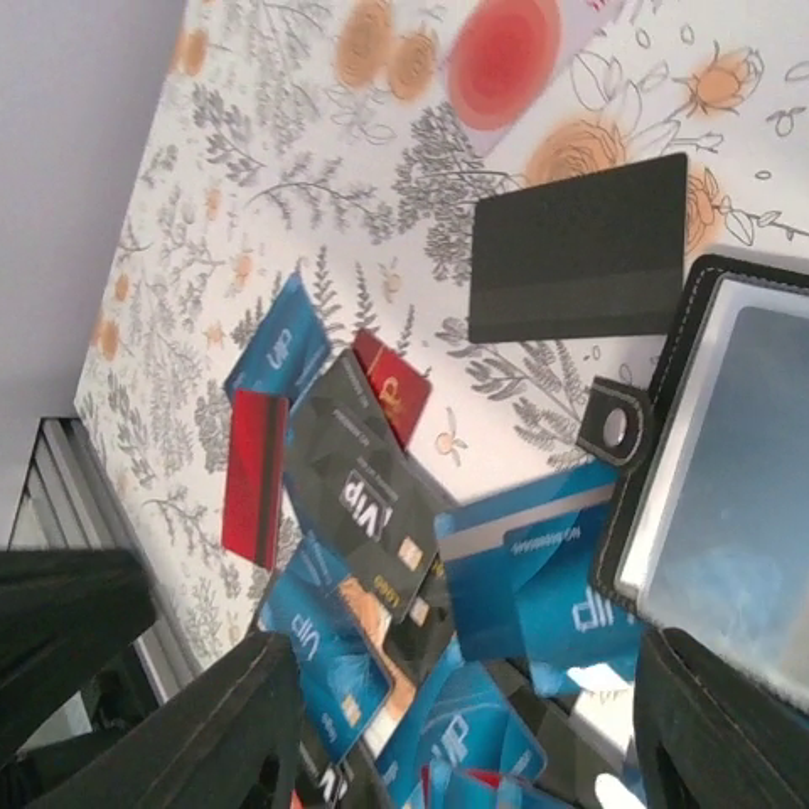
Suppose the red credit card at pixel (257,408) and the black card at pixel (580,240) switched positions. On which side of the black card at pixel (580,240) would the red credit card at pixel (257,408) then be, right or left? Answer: right
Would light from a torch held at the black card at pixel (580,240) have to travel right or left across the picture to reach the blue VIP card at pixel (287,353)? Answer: left
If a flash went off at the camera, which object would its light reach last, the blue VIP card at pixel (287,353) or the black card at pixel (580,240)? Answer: the blue VIP card
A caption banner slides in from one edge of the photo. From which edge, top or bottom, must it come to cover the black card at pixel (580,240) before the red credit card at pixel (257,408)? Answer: top
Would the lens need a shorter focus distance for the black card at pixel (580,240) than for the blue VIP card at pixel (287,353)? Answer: yes
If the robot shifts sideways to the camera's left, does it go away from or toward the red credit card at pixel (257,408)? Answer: toward
